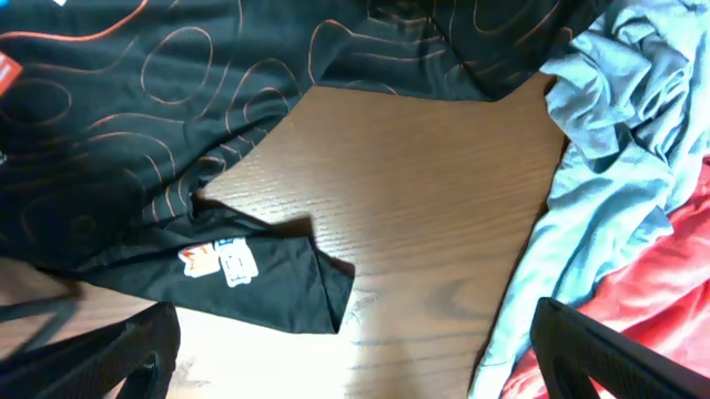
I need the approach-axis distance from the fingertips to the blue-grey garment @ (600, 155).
It's 18.3 cm.
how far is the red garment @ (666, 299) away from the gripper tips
About 34.1 cm.
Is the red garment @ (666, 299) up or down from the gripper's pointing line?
It's down in the gripper's frame.
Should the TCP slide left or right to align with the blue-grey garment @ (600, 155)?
Pretty sure it's right.
